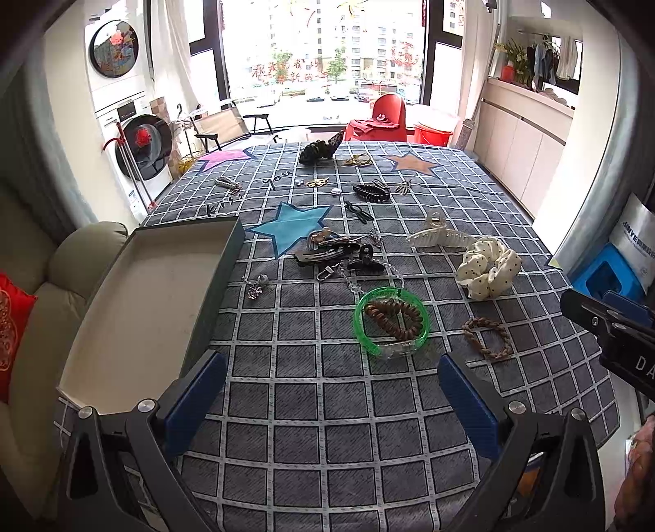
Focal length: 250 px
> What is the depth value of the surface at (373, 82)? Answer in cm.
About 164.3 cm from the camera.
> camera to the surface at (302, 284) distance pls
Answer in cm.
About 28.5 cm from the camera.
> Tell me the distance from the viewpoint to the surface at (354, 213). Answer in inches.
The depth is 14.5 in.
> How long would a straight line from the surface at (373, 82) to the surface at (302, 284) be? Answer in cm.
About 220.1 cm.
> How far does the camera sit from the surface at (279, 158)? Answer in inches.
Somewhere near 21.4 in.
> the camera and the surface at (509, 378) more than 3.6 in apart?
yes
